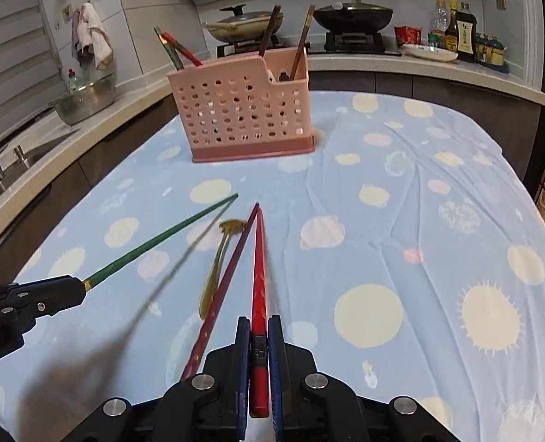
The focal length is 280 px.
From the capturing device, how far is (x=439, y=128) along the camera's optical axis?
43.7cm

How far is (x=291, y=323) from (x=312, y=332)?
0.017 m

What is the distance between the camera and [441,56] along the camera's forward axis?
0.696 meters

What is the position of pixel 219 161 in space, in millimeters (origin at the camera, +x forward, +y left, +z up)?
(413, 77, 90)

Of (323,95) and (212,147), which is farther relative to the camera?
(323,95)

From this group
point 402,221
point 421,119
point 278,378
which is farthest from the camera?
point 421,119

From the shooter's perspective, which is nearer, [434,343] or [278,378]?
[278,378]

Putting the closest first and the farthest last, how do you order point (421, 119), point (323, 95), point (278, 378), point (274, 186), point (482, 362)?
point (278, 378)
point (482, 362)
point (274, 186)
point (421, 119)
point (323, 95)

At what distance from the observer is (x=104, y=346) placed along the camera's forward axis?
7.63 inches

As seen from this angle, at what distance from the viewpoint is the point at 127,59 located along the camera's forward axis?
88.3 centimetres

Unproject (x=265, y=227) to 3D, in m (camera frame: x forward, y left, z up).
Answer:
(0.282, 0.007, -0.006)

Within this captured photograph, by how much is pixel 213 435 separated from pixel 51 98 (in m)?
1.459

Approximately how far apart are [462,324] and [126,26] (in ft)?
4.042

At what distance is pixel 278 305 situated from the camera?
210 mm

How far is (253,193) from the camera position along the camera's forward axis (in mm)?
331

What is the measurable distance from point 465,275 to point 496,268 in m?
0.040

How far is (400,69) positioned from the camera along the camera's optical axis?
71.8 cm

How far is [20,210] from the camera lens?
41.9 centimetres

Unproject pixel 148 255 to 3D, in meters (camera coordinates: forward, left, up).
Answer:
(0.275, 0.128, -0.033)

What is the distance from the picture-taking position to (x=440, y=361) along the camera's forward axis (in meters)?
0.152

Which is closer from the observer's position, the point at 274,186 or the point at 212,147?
the point at 274,186

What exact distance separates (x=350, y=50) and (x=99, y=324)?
1.036m

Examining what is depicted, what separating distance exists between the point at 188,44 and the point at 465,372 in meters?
1.526
